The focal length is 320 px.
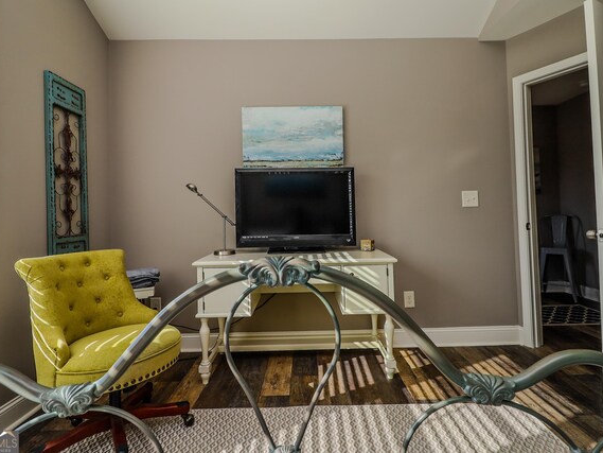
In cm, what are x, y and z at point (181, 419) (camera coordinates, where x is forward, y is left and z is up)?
(158, 60, -96)

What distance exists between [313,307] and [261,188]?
0.99 m

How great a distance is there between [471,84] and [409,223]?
3.89 ft

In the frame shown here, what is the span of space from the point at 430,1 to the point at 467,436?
2.67 metres

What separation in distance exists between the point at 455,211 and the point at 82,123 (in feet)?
9.11

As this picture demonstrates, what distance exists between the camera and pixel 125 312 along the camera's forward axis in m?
1.68

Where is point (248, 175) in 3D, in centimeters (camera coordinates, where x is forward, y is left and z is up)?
(231, 39, 37)

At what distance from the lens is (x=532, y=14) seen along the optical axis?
2271 millimetres

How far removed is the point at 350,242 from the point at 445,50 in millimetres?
1693

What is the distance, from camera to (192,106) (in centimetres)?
246

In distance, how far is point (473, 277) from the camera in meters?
2.56

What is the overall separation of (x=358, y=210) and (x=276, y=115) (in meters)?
0.96

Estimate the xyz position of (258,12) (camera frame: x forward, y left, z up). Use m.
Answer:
(2.29, 0.31, 1.53)

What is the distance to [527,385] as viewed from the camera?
51 cm

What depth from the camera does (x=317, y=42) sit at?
98.5 inches

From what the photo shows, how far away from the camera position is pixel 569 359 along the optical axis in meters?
0.50

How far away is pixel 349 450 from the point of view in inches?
54.5

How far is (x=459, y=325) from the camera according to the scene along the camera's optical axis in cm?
254
